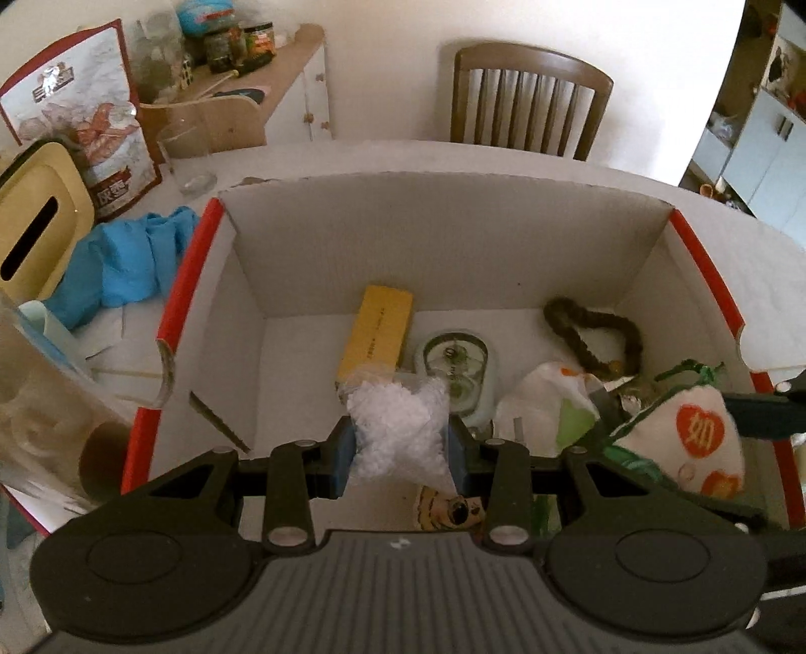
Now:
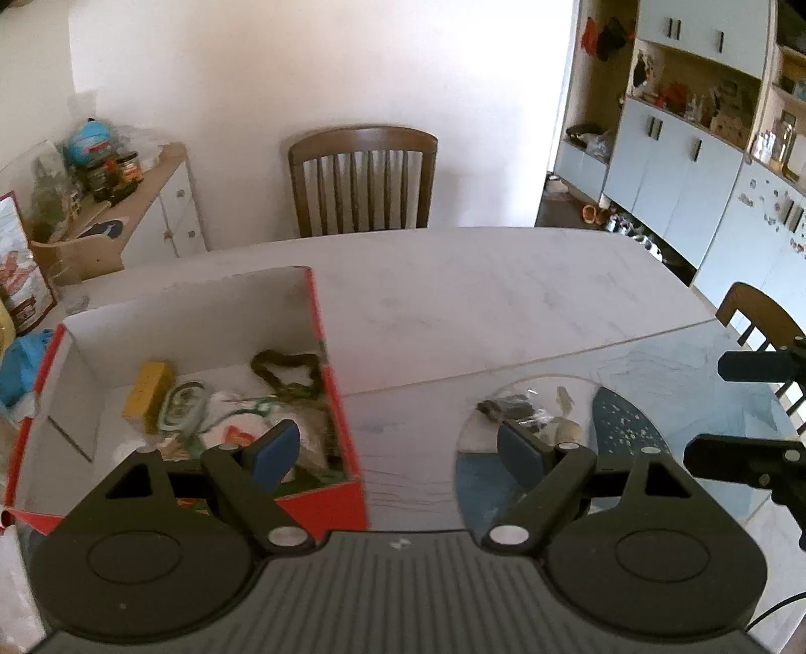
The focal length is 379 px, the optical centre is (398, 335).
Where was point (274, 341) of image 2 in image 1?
[578, 288]
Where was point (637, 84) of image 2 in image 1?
[772, 79]
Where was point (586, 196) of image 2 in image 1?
[704, 175]
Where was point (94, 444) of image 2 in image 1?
[253, 424]
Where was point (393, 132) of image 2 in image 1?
[569, 62]
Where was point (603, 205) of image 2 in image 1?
[720, 188]
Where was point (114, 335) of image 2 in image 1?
[325, 234]
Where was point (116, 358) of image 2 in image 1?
[311, 272]
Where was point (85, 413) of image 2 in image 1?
[244, 366]
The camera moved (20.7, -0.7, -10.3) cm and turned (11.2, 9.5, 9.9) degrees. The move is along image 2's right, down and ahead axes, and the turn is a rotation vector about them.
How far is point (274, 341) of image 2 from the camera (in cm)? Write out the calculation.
In image 1: (578, 288)
Lens distortion: too large to triangulate
Depth by eye ≈ 36.9 cm
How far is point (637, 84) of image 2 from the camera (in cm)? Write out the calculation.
In image 1: (772, 79)
Lens distortion: too large to triangulate
Depth by eye ≈ 172.9 cm
